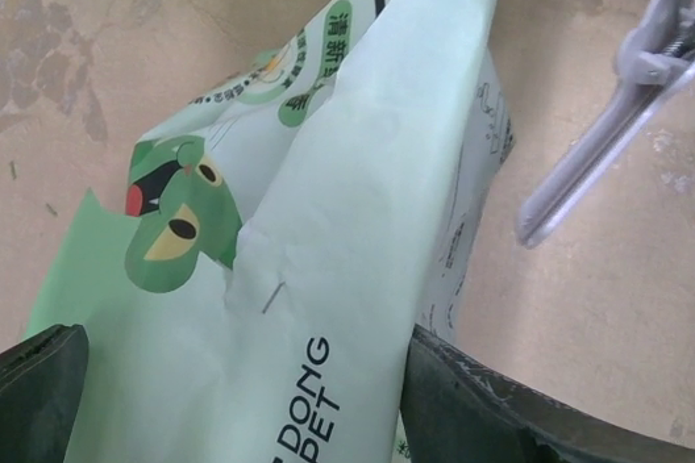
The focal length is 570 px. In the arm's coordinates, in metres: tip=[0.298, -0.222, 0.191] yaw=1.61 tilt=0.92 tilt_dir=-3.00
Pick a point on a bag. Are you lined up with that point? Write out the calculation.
Bag: at (244, 296)
Going straight down, the gripper lands at: (236, 338)
Offset right in the picture ~ 0.005 m
Offset up in the picture ~ 0.011 m
Picture right, in the arm's axes = (cos(yaw), sin(yaw)) = (cos(1.61), sin(1.61)) = (-0.039, 0.999)
Picture up, in the arm's axes = (-sin(yaw), cos(yaw)) = (-0.999, -0.039)
Move = offset right * picture right + offset up * picture up = 0.005 * (-0.039, 0.999) + 0.011 * (-0.999, -0.039) = (-0.011, 0.005) m
Goal = tip + move = (0.298, -0.222) + (-0.011, 0.005) = (0.287, -0.217) m
Distance to move = sqrt((-0.011)**2 + 0.005**2) = 0.012 m
Lined up (within 0.02 m)? 0.012 < 0.02, so yes
